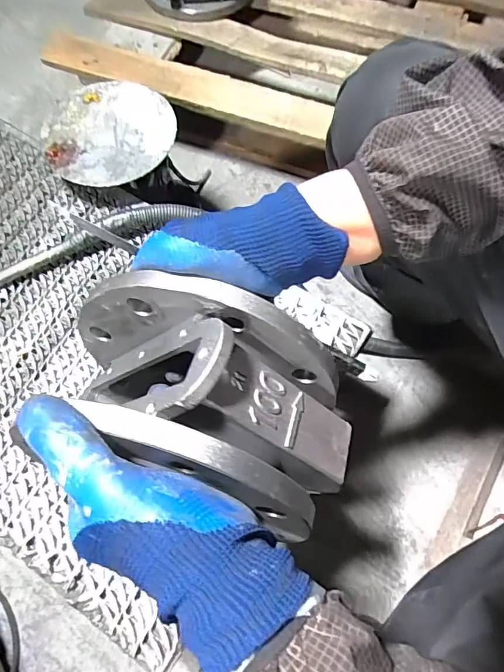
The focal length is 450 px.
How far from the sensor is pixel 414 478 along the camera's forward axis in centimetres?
64.0

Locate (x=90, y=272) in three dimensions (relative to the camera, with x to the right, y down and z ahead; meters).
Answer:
(-0.196, -0.077, 0.544)

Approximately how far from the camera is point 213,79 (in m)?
0.708

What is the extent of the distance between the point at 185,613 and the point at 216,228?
20.2 cm

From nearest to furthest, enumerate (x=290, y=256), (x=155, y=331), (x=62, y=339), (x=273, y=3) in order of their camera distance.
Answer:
(x=290, y=256)
(x=155, y=331)
(x=62, y=339)
(x=273, y=3)

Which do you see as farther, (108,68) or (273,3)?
(273,3)

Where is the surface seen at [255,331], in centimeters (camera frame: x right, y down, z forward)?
(0.3, -0.3, 29.6)

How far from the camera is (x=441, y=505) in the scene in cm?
62.5

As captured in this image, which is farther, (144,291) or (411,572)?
(411,572)

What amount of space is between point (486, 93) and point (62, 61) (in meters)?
0.705

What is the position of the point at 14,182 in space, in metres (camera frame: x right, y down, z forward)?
(-0.312, -0.202, 0.589)

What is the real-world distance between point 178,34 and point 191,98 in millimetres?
157

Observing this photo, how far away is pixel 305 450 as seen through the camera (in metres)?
0.291

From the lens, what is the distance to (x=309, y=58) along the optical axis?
748mm

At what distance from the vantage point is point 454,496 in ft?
2.058

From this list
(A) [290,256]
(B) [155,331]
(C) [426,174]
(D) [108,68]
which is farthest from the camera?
(D) [108,68]

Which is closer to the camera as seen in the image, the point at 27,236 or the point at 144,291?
the point at 144,291

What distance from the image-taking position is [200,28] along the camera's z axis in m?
0.757

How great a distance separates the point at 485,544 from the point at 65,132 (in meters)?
0.622

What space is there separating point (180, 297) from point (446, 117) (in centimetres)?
18.3

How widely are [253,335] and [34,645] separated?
557 mm

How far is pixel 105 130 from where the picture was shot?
0.556m

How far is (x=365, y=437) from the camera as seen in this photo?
25.92 inches
